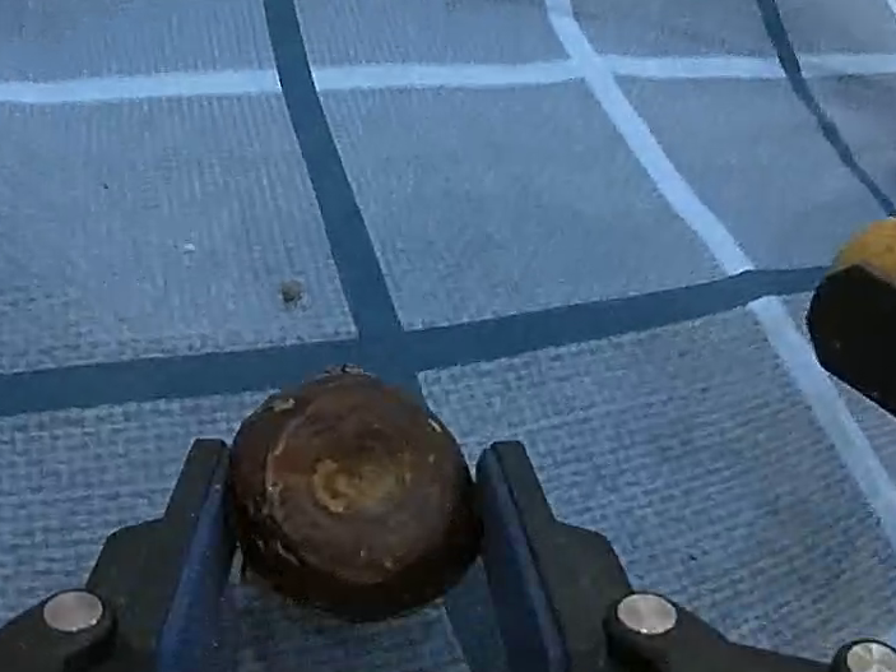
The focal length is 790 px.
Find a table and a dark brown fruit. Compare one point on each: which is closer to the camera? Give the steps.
Table: at (115, 174), depth ≈ 19.6 cm
Dark brown fruit: at (351, 513), depth ≈ 10.3 cm
Depths: 10.3 < 19.6
Answer: dark brown fruit
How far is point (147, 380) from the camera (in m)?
0.156
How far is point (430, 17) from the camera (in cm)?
25.9
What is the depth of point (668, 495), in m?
0.150
